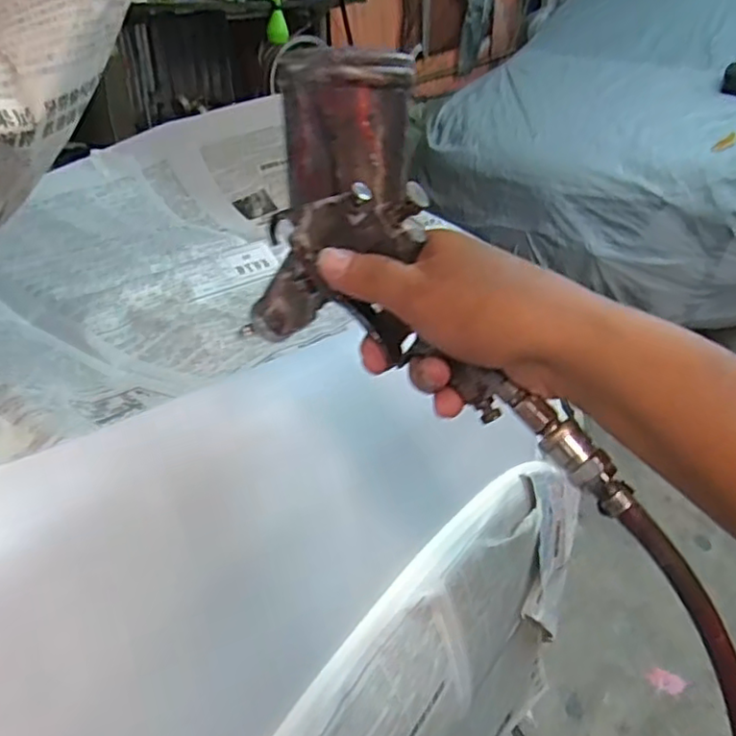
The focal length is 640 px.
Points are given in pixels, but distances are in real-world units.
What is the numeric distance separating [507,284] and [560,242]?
2618 millimetres

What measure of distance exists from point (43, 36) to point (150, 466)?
0.771 ft

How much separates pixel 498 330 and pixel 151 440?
0.23m

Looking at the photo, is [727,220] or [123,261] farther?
[727,220]

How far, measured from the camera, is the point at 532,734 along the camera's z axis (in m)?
1.54

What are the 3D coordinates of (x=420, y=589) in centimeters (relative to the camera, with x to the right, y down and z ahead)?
(4.8, 20.3, 58.3)

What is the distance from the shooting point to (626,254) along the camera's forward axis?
265.0cm

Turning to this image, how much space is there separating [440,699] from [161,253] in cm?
59.9

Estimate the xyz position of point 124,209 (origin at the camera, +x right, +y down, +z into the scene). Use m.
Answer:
(-0.351, -0.228, 0.939)

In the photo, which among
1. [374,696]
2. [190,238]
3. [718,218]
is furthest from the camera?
[718,218]

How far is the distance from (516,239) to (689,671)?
1.71 metres

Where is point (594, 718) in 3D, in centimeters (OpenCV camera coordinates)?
(55.5, 85.9, 154.7)

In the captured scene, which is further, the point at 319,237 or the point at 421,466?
the point at 421,466

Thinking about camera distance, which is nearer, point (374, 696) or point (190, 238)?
point (374, 696)

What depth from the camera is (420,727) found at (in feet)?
1.91

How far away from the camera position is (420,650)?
0.58 meters

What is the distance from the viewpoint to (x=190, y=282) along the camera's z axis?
2.472ft

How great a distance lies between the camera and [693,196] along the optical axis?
8.073 feet

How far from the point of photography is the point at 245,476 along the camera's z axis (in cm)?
45.6

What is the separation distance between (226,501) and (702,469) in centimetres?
29.8

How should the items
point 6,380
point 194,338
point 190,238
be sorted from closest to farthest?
1. point 6,380
2. point 194,338
3. point 190,238

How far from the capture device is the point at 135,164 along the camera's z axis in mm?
976

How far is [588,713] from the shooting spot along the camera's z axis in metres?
1.55
